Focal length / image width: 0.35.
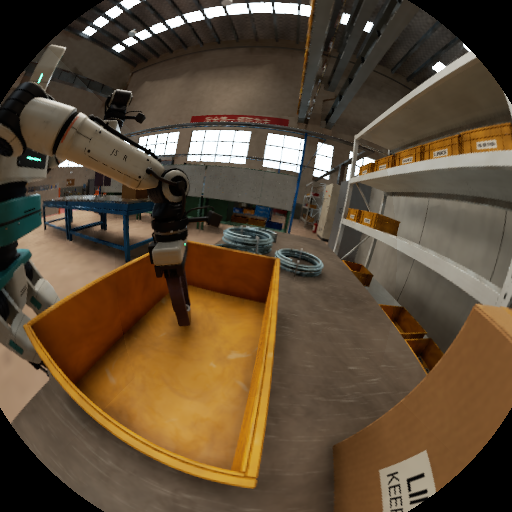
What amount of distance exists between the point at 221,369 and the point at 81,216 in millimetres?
7218

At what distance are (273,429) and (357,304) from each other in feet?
1.760

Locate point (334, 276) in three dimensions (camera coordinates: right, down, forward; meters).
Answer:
(0.381, 0.099, 0.810)

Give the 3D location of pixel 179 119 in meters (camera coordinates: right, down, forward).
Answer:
(-5.744, -10.249, 9.860)

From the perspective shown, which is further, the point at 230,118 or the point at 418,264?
the point at 230,118

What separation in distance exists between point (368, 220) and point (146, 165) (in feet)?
5.861

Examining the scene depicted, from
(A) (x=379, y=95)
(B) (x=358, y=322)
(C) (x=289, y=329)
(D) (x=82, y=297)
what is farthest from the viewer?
(A) (x=379, y=95)

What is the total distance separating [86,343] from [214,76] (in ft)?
53.284

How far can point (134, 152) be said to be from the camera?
18.1 cm

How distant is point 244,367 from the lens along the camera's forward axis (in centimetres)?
28.8

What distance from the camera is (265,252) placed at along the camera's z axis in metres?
0.943

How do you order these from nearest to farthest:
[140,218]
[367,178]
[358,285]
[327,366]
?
[327,366], [358,285], [367,178], [140,218]

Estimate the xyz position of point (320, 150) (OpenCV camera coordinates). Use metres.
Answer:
(4.171, -6.823, 9.698)

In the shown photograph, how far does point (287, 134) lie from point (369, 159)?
5838mm

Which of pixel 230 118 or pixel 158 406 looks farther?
pixel 230 118

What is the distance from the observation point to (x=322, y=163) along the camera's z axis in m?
9.958

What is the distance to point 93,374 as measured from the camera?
167 mm

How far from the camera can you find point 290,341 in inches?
14.88

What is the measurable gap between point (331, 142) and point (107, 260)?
12489mm

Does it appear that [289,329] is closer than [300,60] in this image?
Yes

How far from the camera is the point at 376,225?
1.346m

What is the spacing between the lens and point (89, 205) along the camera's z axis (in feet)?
5.917

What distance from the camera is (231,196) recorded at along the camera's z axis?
382.5 cm
